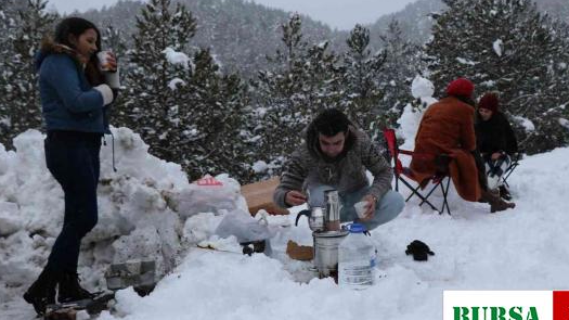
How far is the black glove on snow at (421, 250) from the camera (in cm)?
393.2
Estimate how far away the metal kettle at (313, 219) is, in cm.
355.9
